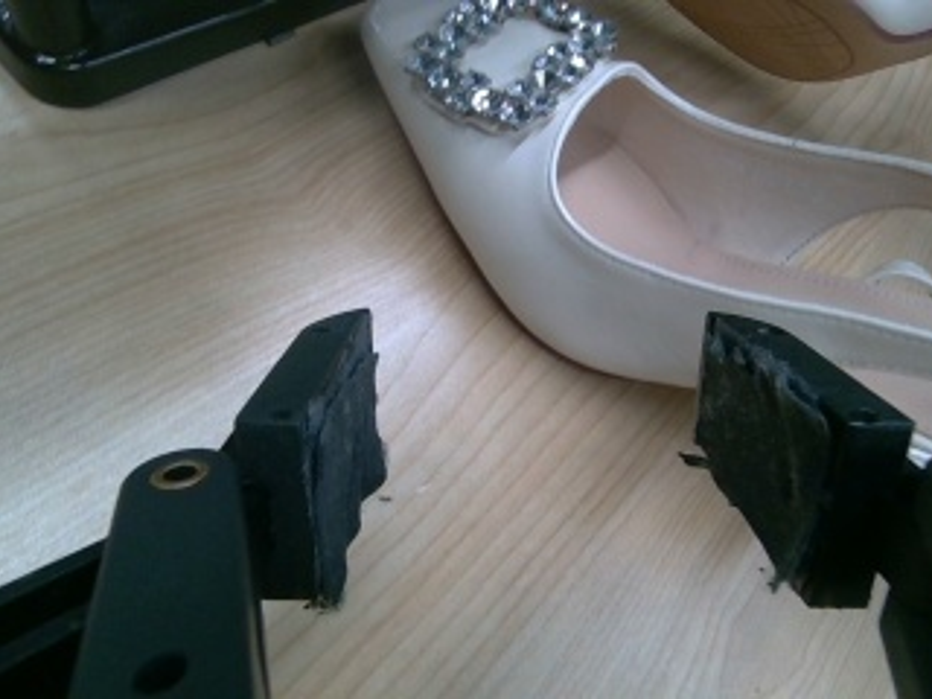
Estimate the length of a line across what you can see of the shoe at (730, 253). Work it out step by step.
True size: about 7.5 cm
Opposite edges: (675, 384), (780, 137)
Apparent size = sqrt((780 - 675)^2 + (384 - 137)^2) = 268 px
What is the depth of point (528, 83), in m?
0.160
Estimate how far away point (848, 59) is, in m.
0.241
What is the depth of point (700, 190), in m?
0.193
